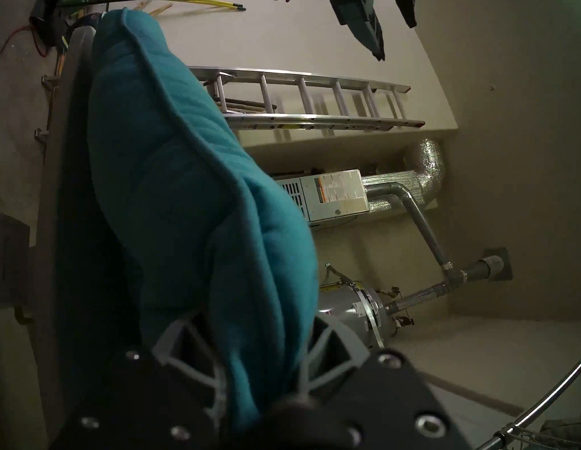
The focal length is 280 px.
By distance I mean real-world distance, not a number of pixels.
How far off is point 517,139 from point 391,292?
1.702 metres

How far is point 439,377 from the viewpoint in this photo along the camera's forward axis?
1.625m

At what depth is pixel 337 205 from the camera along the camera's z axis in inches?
79.92

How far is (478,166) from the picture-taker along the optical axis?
2.351 metres

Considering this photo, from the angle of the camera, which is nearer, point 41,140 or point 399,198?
point 41,140

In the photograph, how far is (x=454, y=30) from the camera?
7.226 feet

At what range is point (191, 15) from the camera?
80.02 inches

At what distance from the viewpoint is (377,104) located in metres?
2.272

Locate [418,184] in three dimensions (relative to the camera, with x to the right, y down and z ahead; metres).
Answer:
(1.132, -0.358, 2.459)

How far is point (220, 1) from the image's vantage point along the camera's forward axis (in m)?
2.125

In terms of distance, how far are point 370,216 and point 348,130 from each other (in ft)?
2.496

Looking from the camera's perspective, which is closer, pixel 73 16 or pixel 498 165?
pixel 73 16

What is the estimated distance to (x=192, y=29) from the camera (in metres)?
2.001

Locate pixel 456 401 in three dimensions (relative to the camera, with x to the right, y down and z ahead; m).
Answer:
(0.918, 0.951, 1.361)

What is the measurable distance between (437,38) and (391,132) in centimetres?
118.7

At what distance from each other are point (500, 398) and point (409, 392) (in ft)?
5.659

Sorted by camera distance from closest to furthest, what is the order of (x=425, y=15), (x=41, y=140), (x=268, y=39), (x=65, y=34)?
(x=41, y=140)
(x=65, y=34)
(x=268, y=39)
(x=425, y=15)

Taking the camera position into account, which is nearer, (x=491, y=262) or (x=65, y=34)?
(x=65, y=34)

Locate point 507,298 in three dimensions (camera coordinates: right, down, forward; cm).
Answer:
(189.1, 62.4, 223.2)

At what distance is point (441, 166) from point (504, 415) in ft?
6.908

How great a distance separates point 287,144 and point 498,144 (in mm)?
1714

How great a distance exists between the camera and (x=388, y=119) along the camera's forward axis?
6.902 feet

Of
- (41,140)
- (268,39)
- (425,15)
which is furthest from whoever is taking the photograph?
(425,15)
